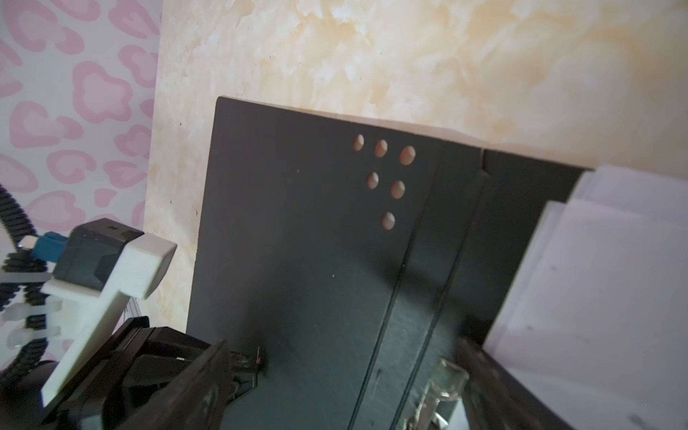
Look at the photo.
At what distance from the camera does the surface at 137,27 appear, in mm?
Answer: 408 millimeters
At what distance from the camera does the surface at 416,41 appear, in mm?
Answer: 111 millimeters
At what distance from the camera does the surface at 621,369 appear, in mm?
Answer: 69 millimeters
